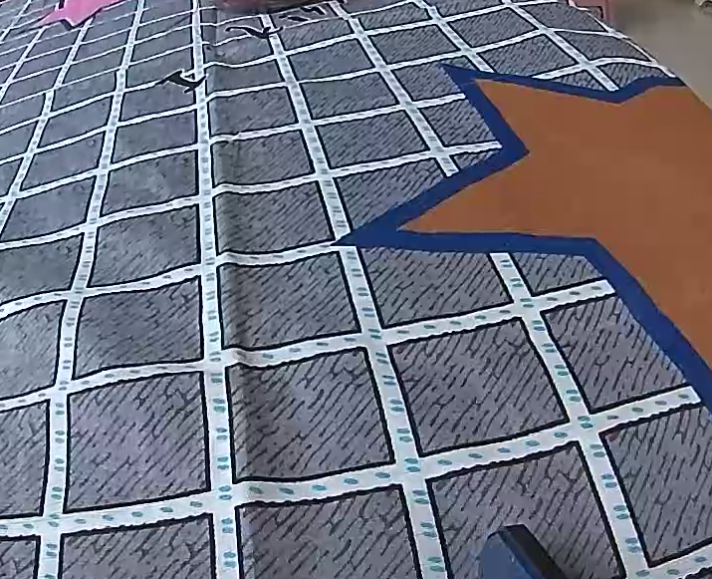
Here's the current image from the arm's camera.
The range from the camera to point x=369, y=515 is 12 centimetres.
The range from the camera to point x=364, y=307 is 17 centimetres.
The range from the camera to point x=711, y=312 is 15 centimetres.
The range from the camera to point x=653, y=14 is 173 centimetres.
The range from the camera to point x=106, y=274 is 19 centimetres.
